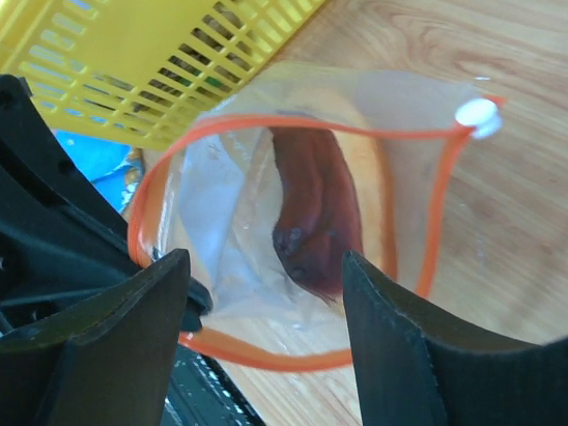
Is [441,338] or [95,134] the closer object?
[441,338]

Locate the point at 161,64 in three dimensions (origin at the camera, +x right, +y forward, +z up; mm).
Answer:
(-113, 365, 136)

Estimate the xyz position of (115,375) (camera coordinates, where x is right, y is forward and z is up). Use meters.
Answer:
(-0.035, 0.084, -0.034)

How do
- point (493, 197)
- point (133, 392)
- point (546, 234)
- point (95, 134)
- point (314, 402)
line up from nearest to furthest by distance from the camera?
point (133, 392), point (546, 234), point (493, 197), point (314, 402), point (95, 134)

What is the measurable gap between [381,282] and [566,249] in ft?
0.767

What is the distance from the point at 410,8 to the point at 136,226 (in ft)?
1.109

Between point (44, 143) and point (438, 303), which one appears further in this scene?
point (438, 303)

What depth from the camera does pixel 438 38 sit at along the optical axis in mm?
350

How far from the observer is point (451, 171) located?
0.322m

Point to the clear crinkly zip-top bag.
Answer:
(214, 210)

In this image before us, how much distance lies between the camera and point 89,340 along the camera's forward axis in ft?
0.237

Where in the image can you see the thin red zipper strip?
(264,122)

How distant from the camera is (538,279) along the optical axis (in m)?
0.280

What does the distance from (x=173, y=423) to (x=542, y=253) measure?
1.243 feet

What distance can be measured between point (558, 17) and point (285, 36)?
0.791 ft

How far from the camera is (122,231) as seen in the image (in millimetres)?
165

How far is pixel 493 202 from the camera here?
304mm

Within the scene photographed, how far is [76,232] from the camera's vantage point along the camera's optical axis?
15.2cm

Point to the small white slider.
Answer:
(477, 115)

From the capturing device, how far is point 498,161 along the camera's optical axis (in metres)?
0.307
